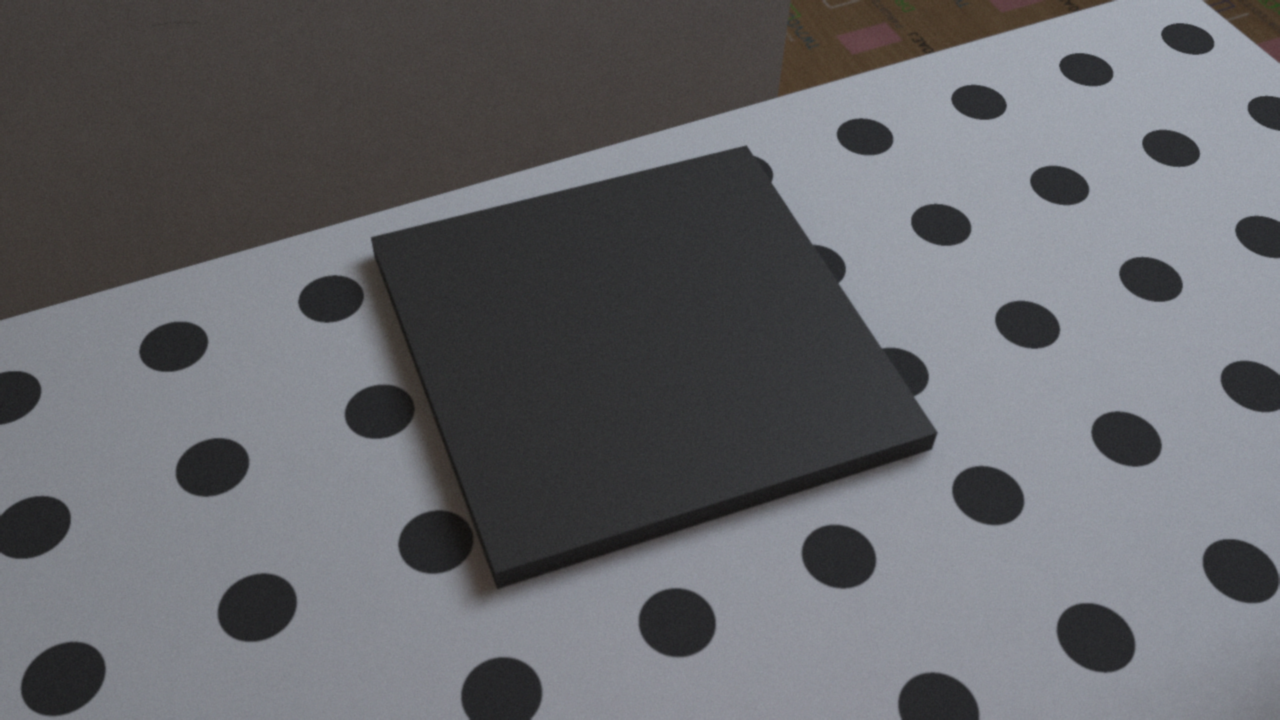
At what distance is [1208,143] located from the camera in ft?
1.05

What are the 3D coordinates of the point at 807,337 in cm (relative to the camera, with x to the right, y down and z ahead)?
(3.4, -0.5, 27.0)

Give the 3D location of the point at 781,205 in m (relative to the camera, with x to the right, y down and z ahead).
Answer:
(0.031, -0.034, 0.295)

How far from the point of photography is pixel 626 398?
0.848 ft

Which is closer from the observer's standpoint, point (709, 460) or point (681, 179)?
point (709, 460)

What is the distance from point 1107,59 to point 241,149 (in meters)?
0.33

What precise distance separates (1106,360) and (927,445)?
0.157 ft

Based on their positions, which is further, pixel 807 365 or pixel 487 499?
pixel 807 365

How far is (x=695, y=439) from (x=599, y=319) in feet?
0.12

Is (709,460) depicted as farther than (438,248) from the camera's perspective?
No

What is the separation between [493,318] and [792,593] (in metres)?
0.08

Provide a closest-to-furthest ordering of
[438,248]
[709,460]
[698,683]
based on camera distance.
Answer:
[698,683] → [709,460] → [438,248]

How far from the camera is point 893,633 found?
0.766 ft

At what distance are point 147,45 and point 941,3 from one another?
4.821 ft

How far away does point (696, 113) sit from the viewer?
2.040ft

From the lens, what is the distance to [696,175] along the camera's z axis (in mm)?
301

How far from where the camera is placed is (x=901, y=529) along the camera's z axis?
9.74 inches

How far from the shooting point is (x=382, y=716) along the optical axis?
0.22m

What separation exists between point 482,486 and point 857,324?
85 millimetres

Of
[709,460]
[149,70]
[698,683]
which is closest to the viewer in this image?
[698,683]

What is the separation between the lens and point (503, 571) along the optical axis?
0.23m

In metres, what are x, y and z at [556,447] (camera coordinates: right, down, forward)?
(-0.016, 0.017, 0.250)

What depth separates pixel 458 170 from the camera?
58.3 cm
